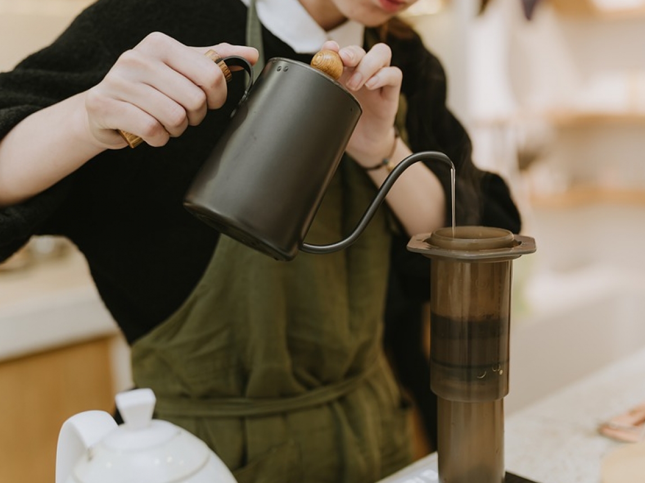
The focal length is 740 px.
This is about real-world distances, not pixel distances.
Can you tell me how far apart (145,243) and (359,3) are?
40 centimetres

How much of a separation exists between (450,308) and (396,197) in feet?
1.00

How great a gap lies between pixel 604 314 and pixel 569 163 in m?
0.66

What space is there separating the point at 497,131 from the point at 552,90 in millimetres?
358

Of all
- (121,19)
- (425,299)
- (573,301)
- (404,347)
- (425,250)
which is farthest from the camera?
(573,301)

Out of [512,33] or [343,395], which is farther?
[512,33]

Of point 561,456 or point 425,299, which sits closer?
point 561,456

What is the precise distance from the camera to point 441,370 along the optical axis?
70cm

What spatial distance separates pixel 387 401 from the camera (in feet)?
3.62

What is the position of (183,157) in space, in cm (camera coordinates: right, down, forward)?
(-17, -10, 92)

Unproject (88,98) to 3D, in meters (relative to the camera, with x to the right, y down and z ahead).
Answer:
(-0.21, -0.13, 0.67)

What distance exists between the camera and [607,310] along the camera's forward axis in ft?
9.09

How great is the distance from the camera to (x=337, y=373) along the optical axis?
1.01 meters

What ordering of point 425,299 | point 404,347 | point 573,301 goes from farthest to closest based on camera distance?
point 573,301
point 404,347
point 425,299

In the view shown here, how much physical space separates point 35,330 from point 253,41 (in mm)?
878

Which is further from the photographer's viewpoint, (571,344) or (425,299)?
(571,344)

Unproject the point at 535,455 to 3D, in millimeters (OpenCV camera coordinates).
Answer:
(269, 272, 925)

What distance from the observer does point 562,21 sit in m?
2.88

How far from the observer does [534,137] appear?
270 centimetres

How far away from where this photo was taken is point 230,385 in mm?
958

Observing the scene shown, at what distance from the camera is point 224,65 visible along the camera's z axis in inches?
25.8

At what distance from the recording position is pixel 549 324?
8.17 ft

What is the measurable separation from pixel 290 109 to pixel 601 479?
413 mm
